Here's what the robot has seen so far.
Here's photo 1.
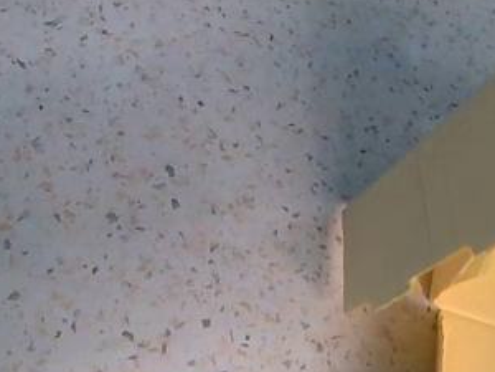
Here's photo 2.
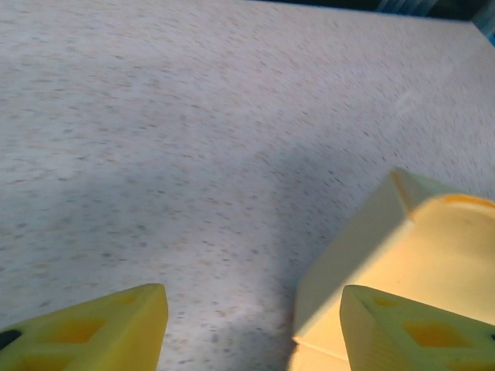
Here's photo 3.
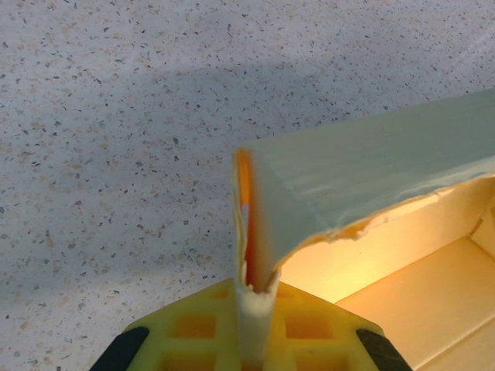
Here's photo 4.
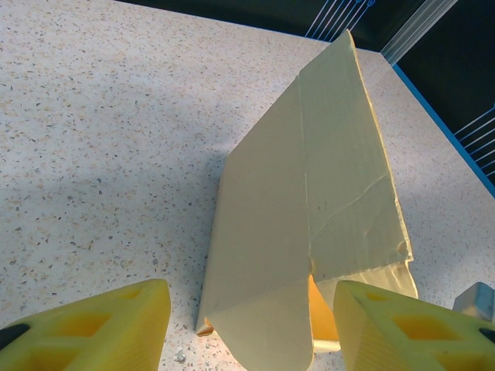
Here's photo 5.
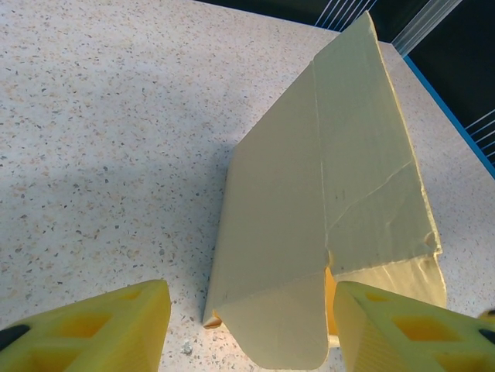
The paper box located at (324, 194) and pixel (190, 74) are twenty-seven centimetres apart.
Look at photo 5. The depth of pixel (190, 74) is thirty-five centimetres.
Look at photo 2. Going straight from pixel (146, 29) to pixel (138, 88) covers eight centimetres.
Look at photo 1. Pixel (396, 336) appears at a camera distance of twenty-three centimetres.
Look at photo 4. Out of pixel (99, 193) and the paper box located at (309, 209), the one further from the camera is pixel (99, 193).
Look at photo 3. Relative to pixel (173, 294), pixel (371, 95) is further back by eight centimetres.
